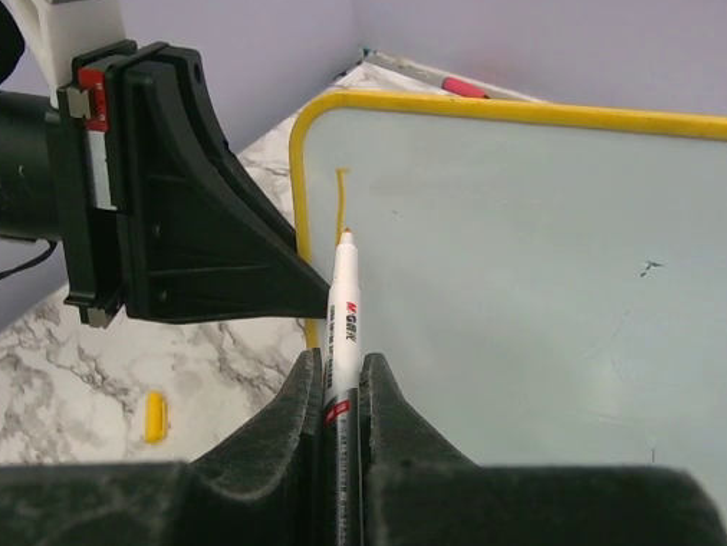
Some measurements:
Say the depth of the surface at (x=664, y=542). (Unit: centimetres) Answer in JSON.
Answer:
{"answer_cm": 3.0}
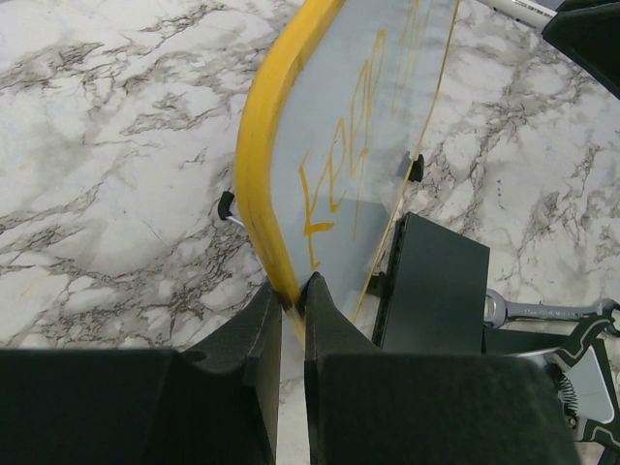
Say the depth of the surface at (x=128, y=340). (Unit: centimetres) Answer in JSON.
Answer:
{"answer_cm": 28.4}
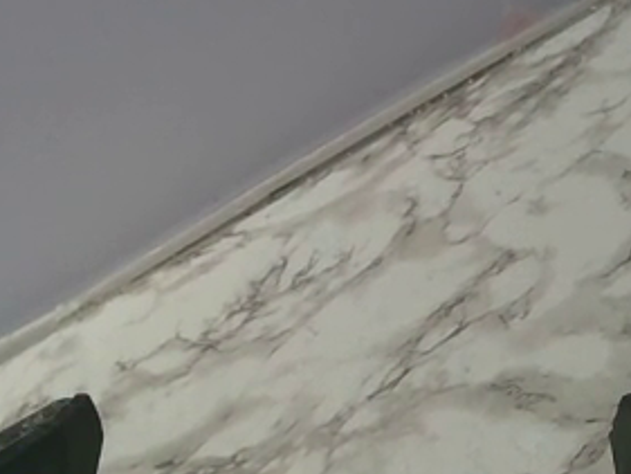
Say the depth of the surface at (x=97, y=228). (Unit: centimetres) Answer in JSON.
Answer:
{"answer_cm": 73.8}
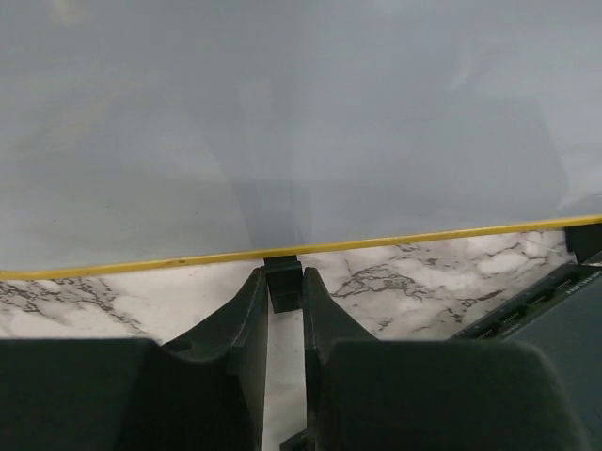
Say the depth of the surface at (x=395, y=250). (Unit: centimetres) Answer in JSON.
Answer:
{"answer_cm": 16.8}
